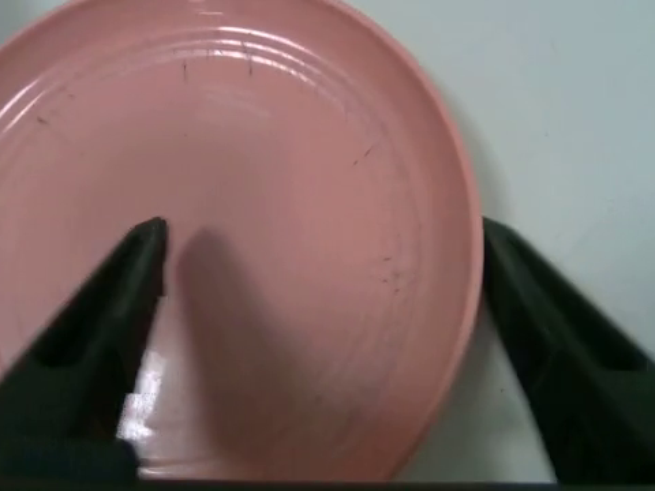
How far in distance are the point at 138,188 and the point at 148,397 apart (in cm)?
6.8

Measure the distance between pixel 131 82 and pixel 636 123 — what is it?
179 mm

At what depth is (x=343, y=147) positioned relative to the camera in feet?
0.492

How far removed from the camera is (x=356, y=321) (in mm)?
130

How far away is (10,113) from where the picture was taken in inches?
5.79

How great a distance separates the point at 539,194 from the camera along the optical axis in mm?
157

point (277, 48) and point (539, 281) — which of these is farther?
point (277, 48)

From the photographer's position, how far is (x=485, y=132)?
165 millimetres

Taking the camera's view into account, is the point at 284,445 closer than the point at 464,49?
Yes

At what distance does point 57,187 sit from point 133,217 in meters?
0.032

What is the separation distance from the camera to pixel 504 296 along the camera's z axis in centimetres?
11.1

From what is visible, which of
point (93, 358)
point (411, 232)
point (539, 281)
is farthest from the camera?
point (411, 232)

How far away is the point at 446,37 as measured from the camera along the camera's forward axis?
17.8 cm

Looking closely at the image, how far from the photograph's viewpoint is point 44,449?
0.059 meters

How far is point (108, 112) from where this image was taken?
15.2cm

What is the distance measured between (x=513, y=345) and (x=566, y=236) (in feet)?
0.207

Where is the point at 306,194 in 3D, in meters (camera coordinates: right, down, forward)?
(-0.007, -0.017, 0.148)

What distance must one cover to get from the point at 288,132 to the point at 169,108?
4.4 cm

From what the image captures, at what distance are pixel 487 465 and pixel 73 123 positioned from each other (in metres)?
0.174

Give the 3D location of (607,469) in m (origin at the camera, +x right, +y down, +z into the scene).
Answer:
(0.046, 0.037, 0.077)

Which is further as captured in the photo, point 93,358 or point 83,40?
point 83,40

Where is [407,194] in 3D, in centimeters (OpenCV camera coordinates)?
(2.5, -1.6, 14.2)

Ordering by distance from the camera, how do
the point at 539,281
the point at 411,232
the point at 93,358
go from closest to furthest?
the point at 93,358 → the point at 539,281 → the point at 411,232
